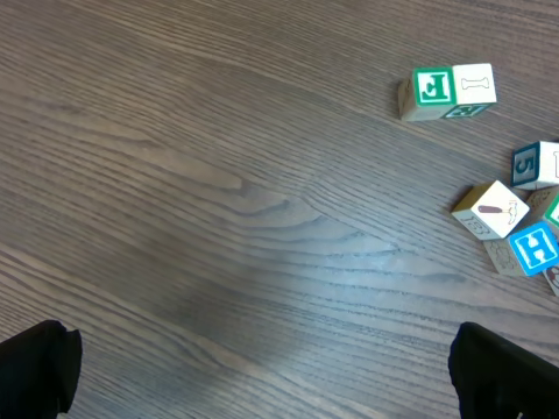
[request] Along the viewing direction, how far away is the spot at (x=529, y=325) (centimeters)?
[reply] 29.8
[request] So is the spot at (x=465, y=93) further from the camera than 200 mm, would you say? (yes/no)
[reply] yes
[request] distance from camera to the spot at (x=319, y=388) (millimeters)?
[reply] 282
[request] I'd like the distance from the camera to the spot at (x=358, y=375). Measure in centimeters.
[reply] 28.6
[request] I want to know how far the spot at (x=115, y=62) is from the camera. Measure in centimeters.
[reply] 30.8
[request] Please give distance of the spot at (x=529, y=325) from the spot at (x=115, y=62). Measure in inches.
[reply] 15.3
